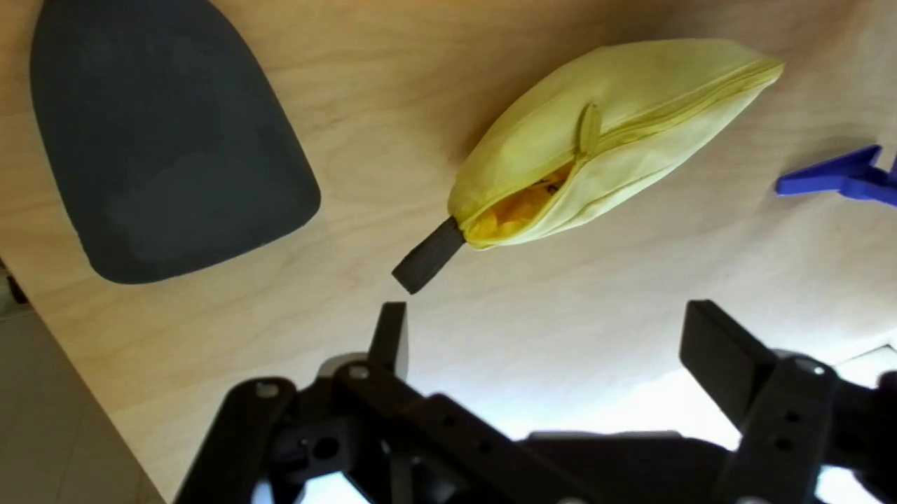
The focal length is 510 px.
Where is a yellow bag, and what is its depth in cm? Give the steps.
Position in the image: (617, 141)
Opposite edges: (536, 85), (611, 208)
Apparent span = √((611 − 536)² + (208 − 85)²) = 144 px
Physical span ≈ 7.9 cm
Distance = focal length × physical span / apparent span = 510 × 7.9 / 144 = 28.0 cm
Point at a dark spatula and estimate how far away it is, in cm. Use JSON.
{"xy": [169, 153], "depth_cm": 20.4}
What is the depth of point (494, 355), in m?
0.384
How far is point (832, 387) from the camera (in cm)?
10.8
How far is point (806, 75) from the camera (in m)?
0.348
